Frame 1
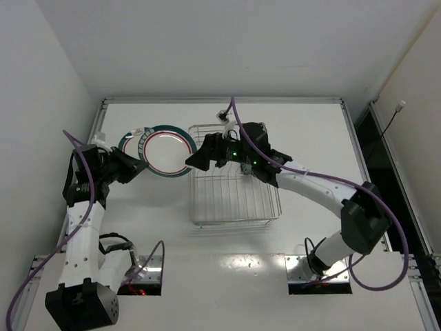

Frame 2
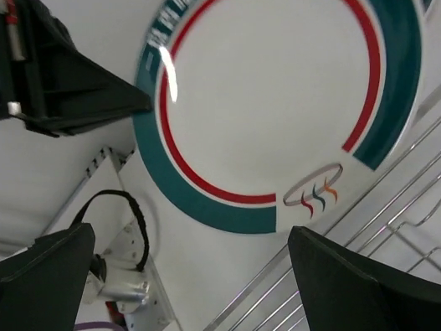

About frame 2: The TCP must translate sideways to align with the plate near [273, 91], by 2.2 inches to the right.
